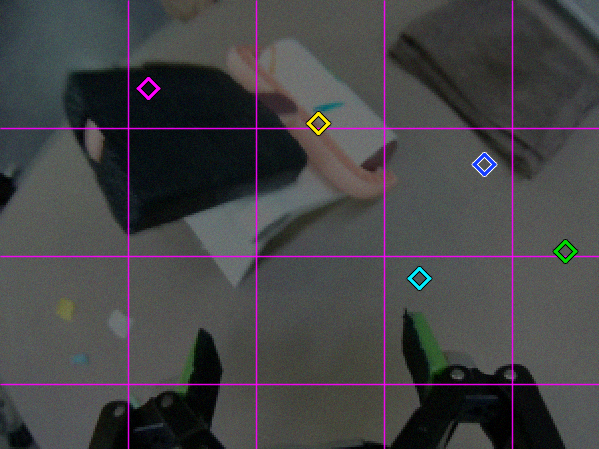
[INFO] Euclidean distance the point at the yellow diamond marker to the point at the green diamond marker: 22 cm.
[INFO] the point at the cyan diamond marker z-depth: 23 cm.
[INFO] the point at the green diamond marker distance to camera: 22 cm.
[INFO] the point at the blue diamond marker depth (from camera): 23 cm.
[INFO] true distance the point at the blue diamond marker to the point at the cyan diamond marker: 10 cm.
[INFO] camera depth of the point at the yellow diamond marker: 18 cm.
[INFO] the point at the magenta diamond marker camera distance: 12 cm.
